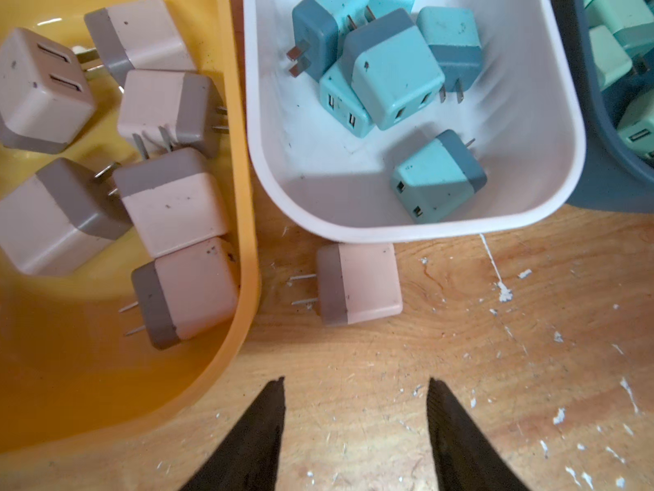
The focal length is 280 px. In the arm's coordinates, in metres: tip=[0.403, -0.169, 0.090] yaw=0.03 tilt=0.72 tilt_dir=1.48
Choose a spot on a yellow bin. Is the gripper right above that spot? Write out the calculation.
Yellow bin: pixel (60, 386)
Spot straight below the gripper: (339, 358)
Offset right in the image ≈ -0.148 m
Offset up in the image ≈ -0.011 m
Image right, in the arm's axes = (cos(yaw), sin(yaw)) = (cos(0.03), sin(0.03)) = (1.000, 0.030)
Image up, in the arm's axes = (-sin(yaw), cos(yaw)) = (-0.030, 1.000)
Move = offset right * image right + offset up * image up = -0.148 * (1.000, 0.030) + (-0.011) * (-0.030, 1.000) = (-0.148, -0.015) m
Goal = tip + move = (0.403, -0.169) + (-0.148, -0.015) = (0.255, -0.184) m
Distance to move = sqrt((-0.148)^2 + (-0.015)^2) = 0.149 m
Lined up (within 0.02 m)? 0.149 >= 0.02, so no
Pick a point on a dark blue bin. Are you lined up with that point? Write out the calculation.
Dark blue bin: pixel (632, 188)
Spot straight below the gripper: (339, 358)
Offset right in the image ≈ 0.156 m
Offset up in the image ≈ 0.085 m
Image right, in the arm's axes = (cos(yaw), sin(yaw)) = (cos(0.03), sin(0.03)) = (1.000, 0.030)
Image up, in the arm's axes = (-sin(yaw), cos(yaw)) = (-0.030, 1.000)
Move = offset right * image right + offset up * image up = 0.156 * (1.000, 0.030) + 0.085 * (-0.030, 1.000) = (0.153, 0.090) m
Goal = tip + move = (0.403, -0.169) + (0.153, 0.090) = (0.556, -0.079) m
Distance to move = sqrt(0.153^2 + 0.090^2) = 0.178 m
Lined up (within 0.02 m)? 0.178 >= 0.02, so no
